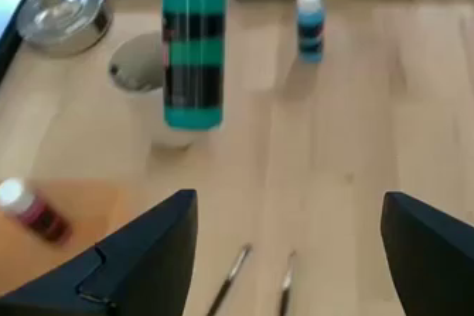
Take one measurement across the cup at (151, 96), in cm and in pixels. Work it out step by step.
Real size ~ 12.8 cm
Edge pixels: (128, 41), (173, 147)
Apparent size = sqrt((173 - 128)**2 + (147 - 41)**2) = 115 px
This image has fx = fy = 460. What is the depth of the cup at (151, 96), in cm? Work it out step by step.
Distance = focal length * real size / apparent size = 460 * 12.8 / 115 = 51.2 cm
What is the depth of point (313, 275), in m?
0.438
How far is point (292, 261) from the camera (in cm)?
44.8
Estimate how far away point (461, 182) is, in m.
0.473
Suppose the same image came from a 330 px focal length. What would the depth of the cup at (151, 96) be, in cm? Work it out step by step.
Distance = focal length * real size / apparent size = 330 * 12.8 / 115 = 36.7 cm
